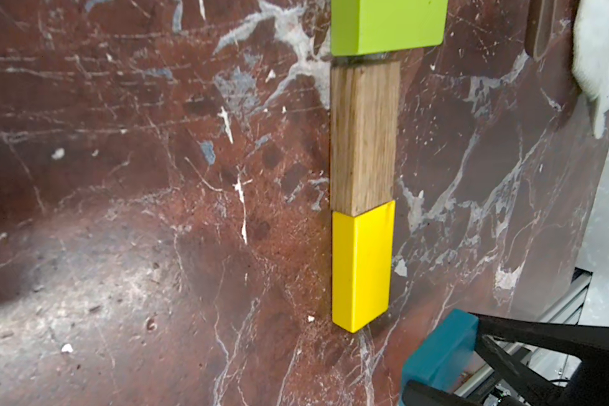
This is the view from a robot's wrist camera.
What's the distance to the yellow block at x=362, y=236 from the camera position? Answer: 19.6 centimeters.
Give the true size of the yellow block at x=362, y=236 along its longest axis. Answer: 5.9 centimeters.
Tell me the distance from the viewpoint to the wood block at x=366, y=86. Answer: 17.0 centimeters.
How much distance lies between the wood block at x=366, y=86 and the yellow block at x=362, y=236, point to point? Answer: 6.3 centimeters.
